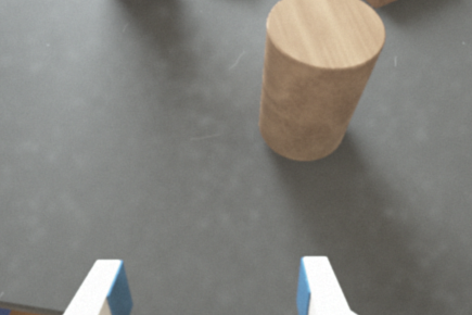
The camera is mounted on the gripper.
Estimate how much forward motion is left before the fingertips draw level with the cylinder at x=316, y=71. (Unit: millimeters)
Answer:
72 mm.
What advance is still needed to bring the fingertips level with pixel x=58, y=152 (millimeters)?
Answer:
118 mm.
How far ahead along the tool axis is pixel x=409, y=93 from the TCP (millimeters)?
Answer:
163 mm.
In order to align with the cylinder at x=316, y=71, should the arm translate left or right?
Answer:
Right.
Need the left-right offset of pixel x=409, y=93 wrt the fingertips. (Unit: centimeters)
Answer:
Right: 13.8 cm.
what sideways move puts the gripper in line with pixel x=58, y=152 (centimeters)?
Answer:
Left: 11.0 cm.
